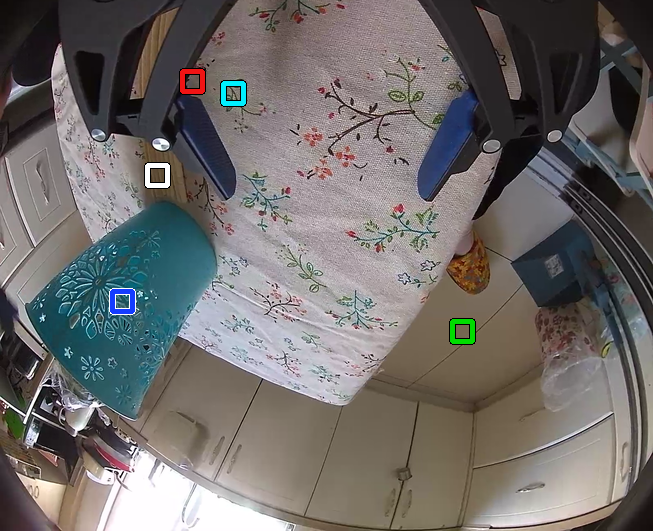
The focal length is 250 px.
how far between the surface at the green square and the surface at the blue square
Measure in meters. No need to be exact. 0.92 m
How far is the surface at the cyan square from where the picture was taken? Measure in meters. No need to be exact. 0.11 m
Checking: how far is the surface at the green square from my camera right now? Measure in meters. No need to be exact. 0.77 m
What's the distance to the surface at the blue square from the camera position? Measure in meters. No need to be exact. 0.12 m
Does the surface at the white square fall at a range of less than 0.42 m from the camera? yep
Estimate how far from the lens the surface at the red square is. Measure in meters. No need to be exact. 0.11 m
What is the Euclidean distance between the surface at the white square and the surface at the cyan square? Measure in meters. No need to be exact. 0.11 m
